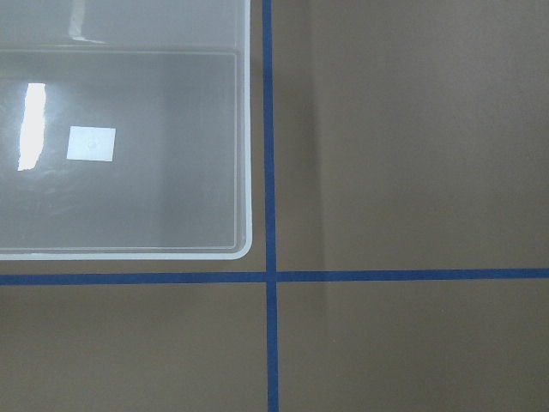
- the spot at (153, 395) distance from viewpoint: 0.361 m
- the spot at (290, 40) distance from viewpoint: 0.425 m
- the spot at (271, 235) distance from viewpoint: 0.390 m
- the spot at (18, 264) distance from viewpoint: 0.371 m
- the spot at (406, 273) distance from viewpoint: 0.391 m
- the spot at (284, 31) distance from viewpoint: 0.426 m
